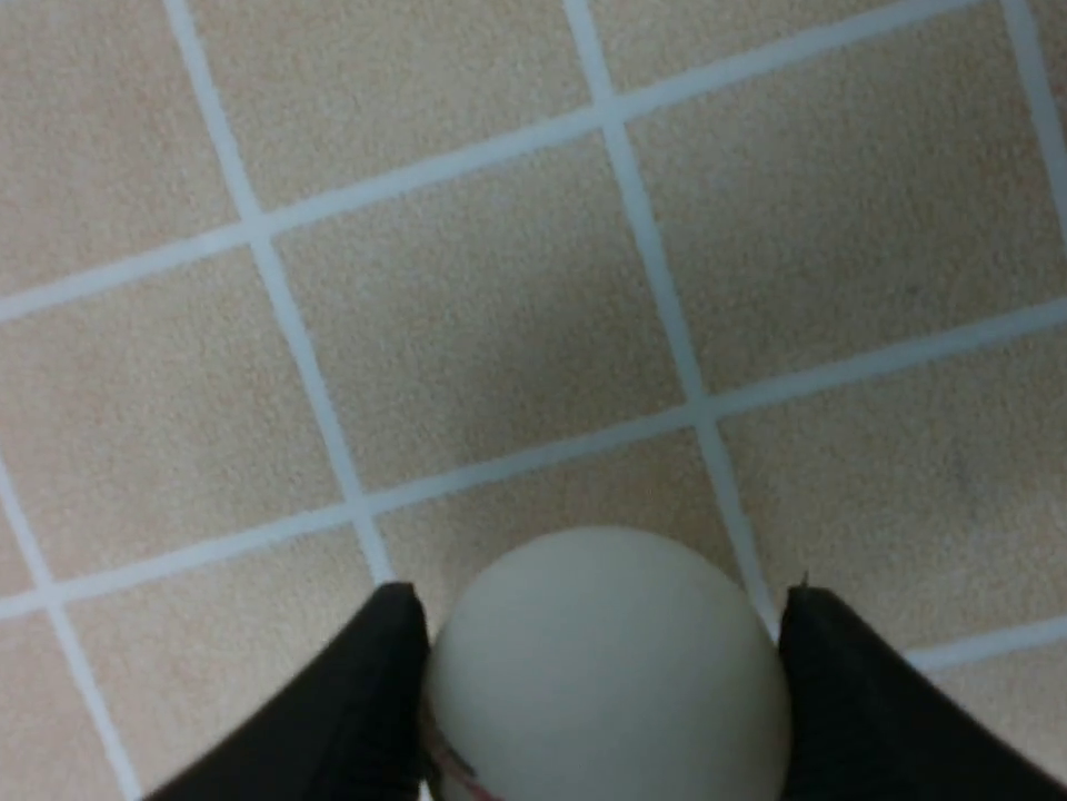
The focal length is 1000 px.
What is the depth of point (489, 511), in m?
0.132
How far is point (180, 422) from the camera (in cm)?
13.4
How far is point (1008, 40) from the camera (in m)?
0.117
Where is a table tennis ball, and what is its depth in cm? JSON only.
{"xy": [609, 696], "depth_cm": 9.2}
